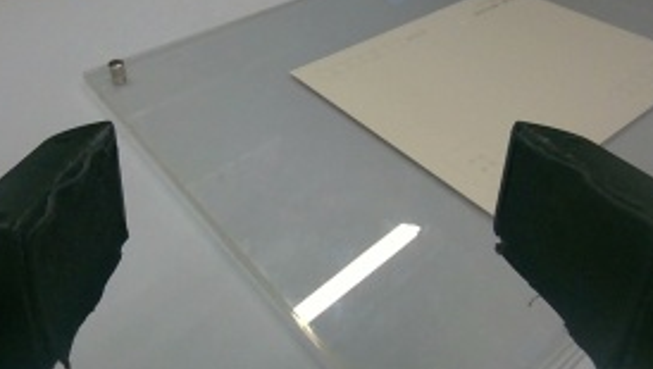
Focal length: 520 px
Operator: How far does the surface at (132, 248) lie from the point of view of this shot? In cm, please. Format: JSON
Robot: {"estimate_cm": 18.6}
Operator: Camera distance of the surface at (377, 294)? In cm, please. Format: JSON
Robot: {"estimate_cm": 17.8}
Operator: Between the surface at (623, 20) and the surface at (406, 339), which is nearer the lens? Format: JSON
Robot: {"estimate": "surface at (406, 339)"}
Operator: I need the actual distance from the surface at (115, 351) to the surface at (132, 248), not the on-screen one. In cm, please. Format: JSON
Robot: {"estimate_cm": 4.2}
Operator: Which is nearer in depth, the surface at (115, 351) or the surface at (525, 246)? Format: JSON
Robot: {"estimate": "surface at (525, 246)"}
